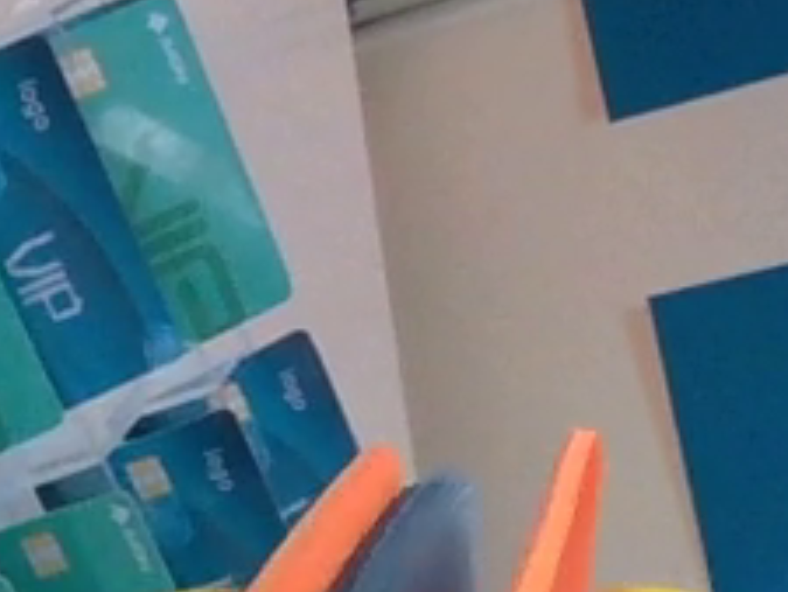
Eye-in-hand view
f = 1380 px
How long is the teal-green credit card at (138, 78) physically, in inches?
3.3 in
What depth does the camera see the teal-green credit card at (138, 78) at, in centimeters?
33.4 cm
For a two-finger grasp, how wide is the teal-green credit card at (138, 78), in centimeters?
3.1 cm
